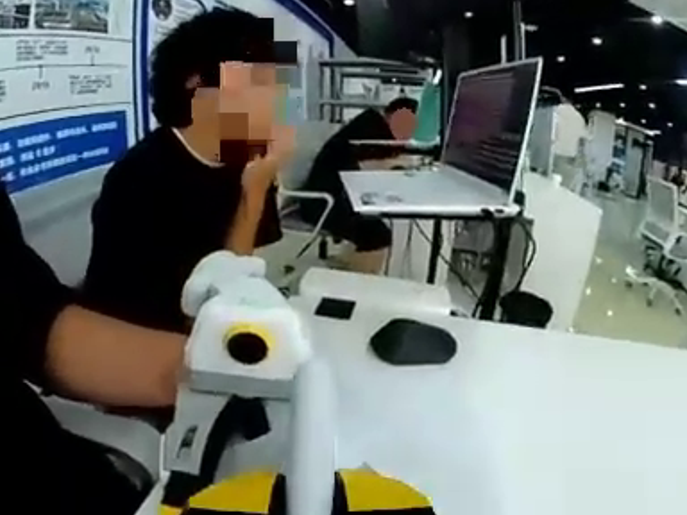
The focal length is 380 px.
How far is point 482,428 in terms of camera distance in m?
0.311

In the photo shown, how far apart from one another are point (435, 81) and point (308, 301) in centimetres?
115.9

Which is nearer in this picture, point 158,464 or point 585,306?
point 158,464

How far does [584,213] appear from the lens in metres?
1.649

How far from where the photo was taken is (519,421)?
1.050ft

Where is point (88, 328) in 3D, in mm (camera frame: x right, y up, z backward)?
(-269, -69, -328)

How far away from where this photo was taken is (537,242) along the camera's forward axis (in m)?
1.780

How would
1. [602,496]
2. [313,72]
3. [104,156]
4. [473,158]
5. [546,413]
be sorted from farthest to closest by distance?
[313,72], [104,156], [473,158], [546,413], [602,496]

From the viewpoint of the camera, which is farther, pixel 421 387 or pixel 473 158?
pixel 473 158

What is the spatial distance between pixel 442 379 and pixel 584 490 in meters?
0.195

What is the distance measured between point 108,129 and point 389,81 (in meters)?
4.102

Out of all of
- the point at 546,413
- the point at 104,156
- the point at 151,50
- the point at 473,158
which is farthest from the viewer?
the point at 151,50

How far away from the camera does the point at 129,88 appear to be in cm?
152.5

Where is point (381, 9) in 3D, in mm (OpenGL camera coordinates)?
(162, 914, -1163)

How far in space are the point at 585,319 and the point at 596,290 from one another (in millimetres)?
649

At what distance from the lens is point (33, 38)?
0.890 meters

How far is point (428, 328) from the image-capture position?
0.435 m

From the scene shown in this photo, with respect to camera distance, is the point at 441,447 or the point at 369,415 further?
the point at 369,415

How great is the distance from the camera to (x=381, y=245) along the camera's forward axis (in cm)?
179.3

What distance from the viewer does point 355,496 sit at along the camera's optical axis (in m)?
0.084

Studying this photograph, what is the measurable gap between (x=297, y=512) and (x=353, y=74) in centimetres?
547.6

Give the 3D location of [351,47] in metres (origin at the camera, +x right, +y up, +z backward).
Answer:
(0.184, 3.067, -4.875)

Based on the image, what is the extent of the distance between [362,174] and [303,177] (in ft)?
4.862
